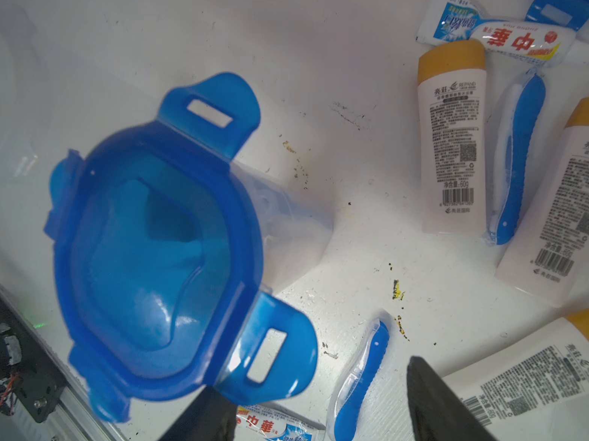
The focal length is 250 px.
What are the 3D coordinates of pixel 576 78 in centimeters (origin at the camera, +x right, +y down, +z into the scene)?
(18.7, -8.9, 15.9)

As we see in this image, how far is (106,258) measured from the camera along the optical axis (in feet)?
0.328

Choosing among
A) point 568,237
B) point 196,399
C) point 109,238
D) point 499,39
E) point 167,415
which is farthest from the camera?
point 167,415

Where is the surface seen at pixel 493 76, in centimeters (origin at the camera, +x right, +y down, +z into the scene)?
(14.0, -9.5, 17.3)

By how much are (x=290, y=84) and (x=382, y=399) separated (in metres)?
0.262

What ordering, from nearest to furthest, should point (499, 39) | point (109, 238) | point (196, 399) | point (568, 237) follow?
point (196, 399) < point (109, 238) < point (568, 237) < point (499, 39)

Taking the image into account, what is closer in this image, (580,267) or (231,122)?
(231,122)

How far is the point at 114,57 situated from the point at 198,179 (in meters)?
0.313

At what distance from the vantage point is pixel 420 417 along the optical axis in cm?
7.4

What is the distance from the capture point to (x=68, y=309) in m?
0.103

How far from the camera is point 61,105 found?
0.328 meters

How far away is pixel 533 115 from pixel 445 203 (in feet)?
0.263

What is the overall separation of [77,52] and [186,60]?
15.9cm

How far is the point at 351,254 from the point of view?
207 millimetres

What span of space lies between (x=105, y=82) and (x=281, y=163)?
0.776 ft

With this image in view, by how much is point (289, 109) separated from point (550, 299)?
22.8 centimetres

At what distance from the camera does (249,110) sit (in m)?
0.091

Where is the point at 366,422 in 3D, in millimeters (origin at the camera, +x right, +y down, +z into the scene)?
(61, 158, 201)

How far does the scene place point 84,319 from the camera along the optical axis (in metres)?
0.100

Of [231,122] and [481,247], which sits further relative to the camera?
[481,247]

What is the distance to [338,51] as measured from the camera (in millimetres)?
214

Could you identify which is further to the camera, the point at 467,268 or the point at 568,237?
the point at 467,268

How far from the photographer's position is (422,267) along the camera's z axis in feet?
0.620
